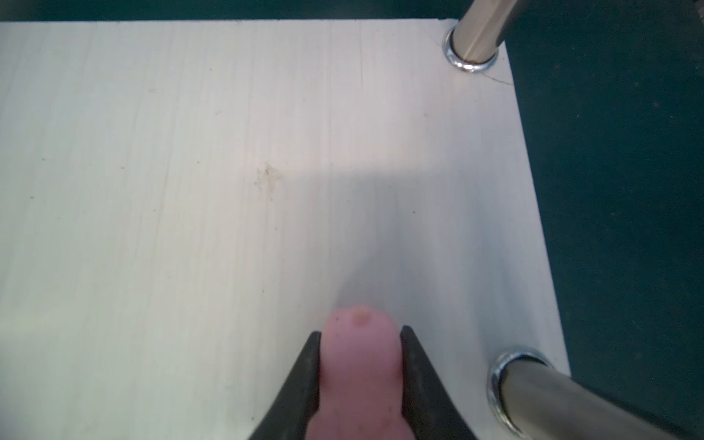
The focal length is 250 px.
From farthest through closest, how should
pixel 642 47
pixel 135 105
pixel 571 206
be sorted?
pixel 642 47 > pixel 571 206 > pixel 135 105

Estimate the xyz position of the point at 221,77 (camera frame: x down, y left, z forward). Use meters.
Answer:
(-0.061, 0.069, 0.127)

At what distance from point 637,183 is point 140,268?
1.050 ft

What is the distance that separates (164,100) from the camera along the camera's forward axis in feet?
0.406

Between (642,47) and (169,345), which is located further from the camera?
(642,47)

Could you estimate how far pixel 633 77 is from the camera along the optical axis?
20.7 centimetres

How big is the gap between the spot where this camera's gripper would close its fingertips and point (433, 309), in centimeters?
3.7

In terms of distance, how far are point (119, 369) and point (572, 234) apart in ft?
0.873

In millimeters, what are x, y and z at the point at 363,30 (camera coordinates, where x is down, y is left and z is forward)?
(-89, -5, 135)

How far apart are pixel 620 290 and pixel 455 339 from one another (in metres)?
0.159

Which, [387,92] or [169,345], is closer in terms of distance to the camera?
[169,345]

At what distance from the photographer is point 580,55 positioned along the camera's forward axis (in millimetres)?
211

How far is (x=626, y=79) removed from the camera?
0.679 feet

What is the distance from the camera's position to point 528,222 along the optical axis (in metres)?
0.113

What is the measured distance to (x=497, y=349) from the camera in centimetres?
10.1

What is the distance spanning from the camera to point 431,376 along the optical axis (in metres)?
0.071

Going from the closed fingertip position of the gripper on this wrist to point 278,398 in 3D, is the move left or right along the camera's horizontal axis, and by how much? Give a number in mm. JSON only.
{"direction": "left", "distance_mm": 19}

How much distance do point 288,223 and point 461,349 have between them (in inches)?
3.47

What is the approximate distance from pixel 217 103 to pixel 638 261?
288 mm

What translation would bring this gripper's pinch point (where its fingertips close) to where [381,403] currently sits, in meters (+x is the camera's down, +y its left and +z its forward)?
(0.005, -0.009, -0.022)

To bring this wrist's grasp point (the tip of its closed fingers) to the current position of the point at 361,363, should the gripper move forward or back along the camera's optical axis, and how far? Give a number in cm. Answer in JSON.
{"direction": "back", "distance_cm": 2.0}

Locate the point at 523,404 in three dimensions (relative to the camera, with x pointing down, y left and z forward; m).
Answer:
(0.068, -0.060, 0.088)

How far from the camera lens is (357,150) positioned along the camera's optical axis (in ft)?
0.391

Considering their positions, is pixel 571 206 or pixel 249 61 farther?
pixel 571 206

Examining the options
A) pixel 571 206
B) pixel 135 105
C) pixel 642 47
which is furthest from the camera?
pixel 642 47

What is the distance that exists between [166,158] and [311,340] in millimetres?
103

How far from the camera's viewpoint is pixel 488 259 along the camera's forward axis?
4.28 inches
